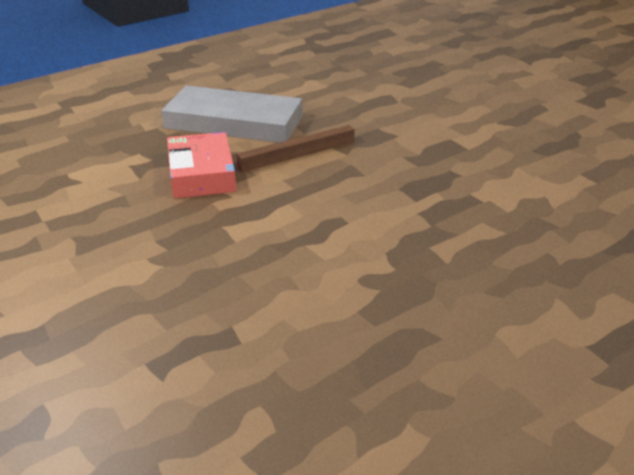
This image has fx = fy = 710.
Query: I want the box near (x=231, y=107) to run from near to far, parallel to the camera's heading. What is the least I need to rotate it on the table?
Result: about 76°
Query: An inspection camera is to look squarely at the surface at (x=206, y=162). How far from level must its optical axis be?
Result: about 90°
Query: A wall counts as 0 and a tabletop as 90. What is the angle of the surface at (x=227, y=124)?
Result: about 0°
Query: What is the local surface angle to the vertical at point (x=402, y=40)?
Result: about 90°
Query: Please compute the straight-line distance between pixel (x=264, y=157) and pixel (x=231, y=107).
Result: about 12.0 centimeters
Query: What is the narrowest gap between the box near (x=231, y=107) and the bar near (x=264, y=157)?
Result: about 2.4 centimeters
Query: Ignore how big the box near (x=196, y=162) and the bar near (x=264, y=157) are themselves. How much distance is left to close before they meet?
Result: about 0.8 centimeters
